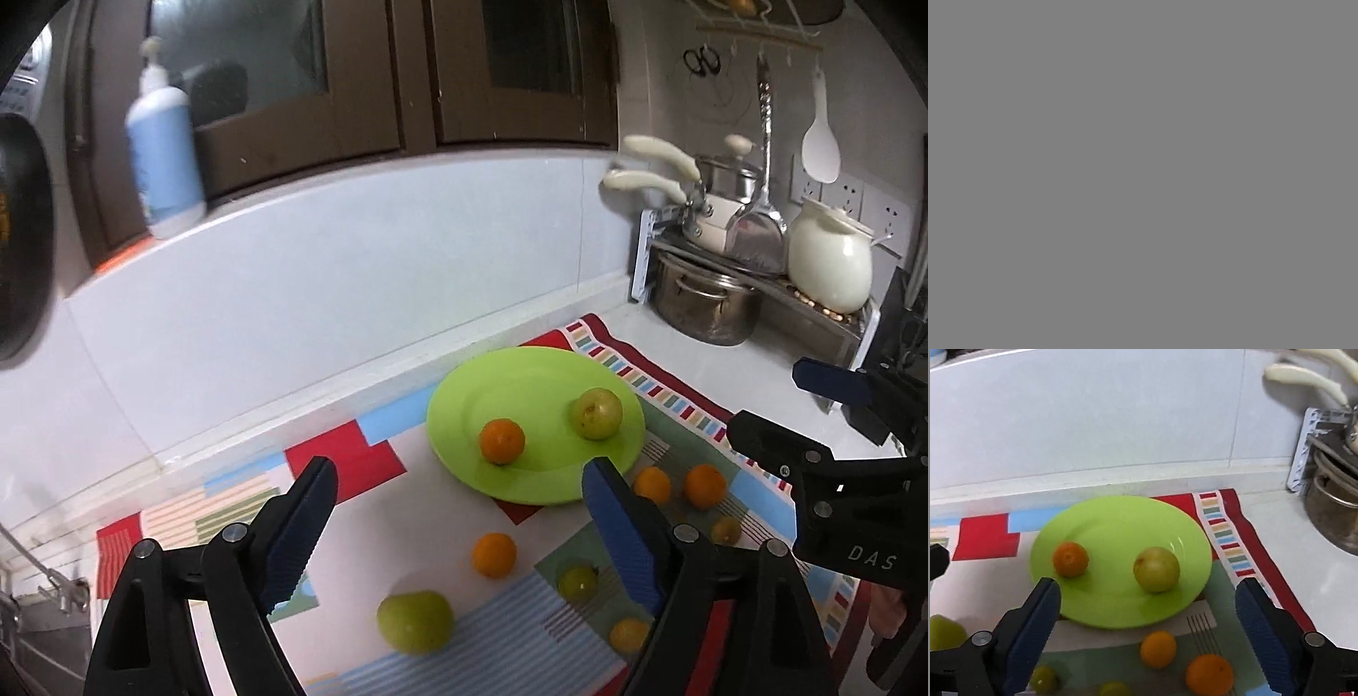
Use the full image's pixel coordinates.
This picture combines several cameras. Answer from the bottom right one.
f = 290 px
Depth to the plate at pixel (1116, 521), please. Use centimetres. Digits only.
39.9
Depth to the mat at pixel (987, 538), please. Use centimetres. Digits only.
37.1
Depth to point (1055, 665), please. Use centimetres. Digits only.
24.2
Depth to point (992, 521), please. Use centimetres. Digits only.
39.1
